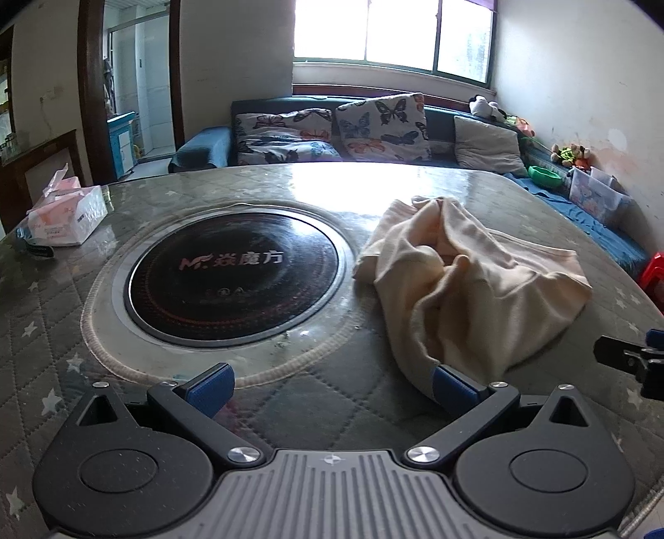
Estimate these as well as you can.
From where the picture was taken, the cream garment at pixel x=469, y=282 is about 0.202 meters away.
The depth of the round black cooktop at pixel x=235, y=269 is 0.293 meters.
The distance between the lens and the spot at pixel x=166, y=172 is 2.451 meters.
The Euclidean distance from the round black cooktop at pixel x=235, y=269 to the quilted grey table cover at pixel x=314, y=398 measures 0.162 meters.
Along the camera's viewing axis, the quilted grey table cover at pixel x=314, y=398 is 0.189 meters out.
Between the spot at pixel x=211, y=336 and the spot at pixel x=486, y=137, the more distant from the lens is the spot at pixel x=486, y=137.
